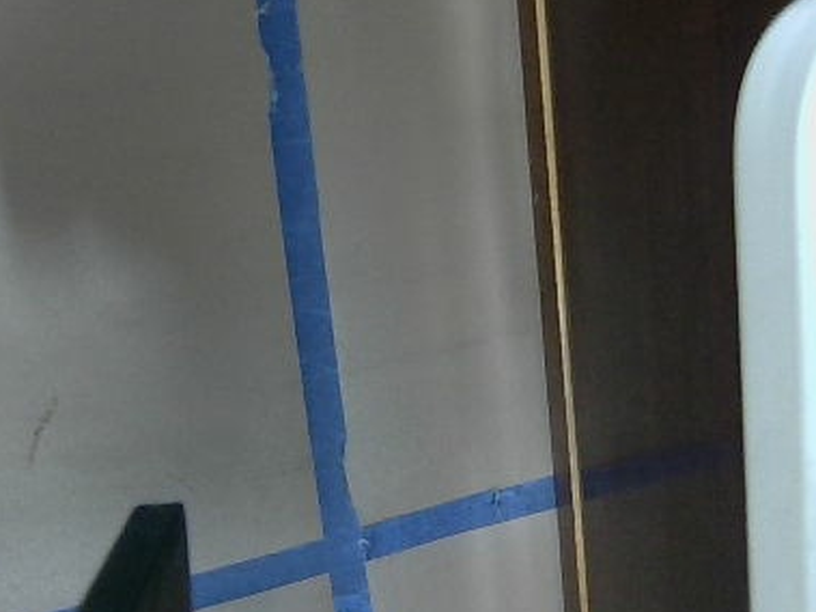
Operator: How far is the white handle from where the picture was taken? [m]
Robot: 0.110 m.
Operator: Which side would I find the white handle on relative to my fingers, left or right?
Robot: Right.
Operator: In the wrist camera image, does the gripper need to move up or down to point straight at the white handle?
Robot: Up.
